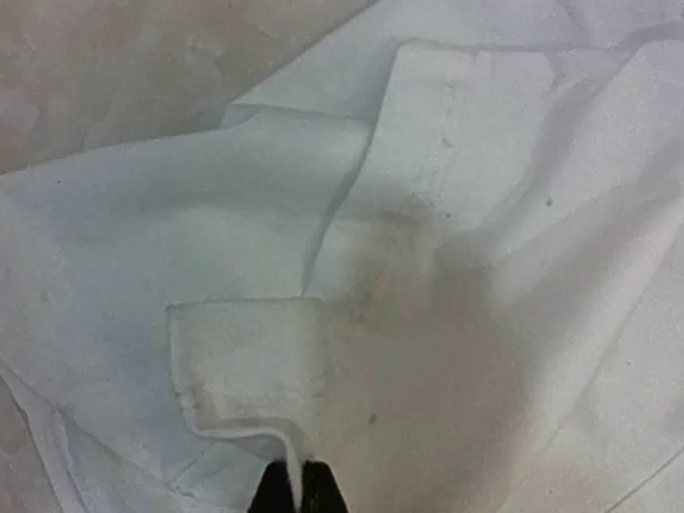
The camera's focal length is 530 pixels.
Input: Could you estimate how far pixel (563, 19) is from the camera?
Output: 14.1 cm
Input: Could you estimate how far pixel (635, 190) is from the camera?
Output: 14.1 cm
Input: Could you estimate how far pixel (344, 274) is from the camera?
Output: 15.4 cm
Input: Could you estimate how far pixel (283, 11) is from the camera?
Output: 15.6 cm
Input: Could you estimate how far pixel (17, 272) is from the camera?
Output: 15.2 cm
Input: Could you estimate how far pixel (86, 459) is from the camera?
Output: 16.8 cm
